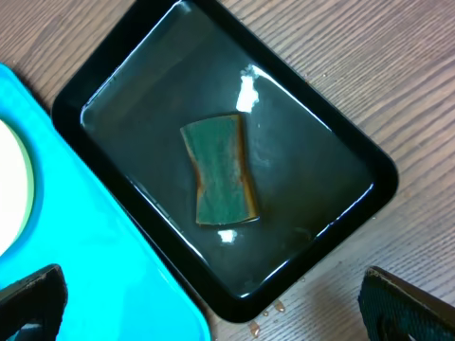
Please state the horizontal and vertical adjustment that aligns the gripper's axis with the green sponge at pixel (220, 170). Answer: Right 0.3 in; down 1.8 in
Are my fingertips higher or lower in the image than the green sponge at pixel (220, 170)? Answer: Lower
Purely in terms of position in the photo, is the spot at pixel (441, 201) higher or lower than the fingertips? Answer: Higher
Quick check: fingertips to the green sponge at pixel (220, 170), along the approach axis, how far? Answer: 7.0 in
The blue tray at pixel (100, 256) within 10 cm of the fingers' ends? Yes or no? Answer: No
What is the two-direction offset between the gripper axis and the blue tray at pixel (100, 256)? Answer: Left 4.7 in; down 5.8 in
